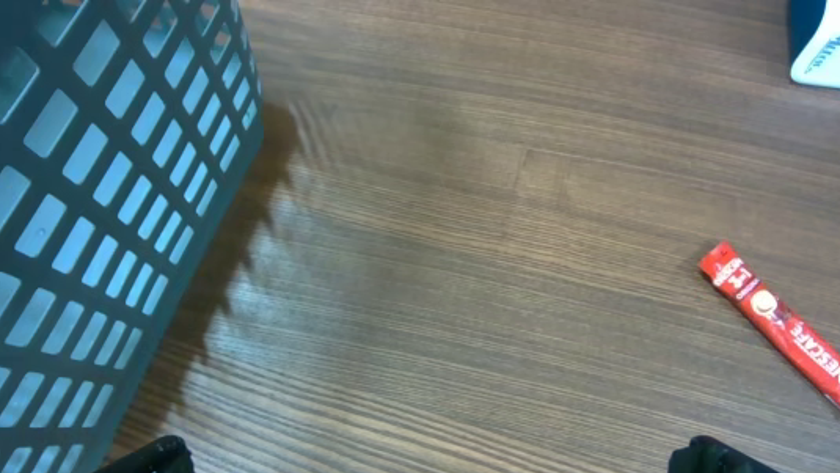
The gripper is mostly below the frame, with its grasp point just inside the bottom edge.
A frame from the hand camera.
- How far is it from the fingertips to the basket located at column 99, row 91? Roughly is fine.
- 23 cm
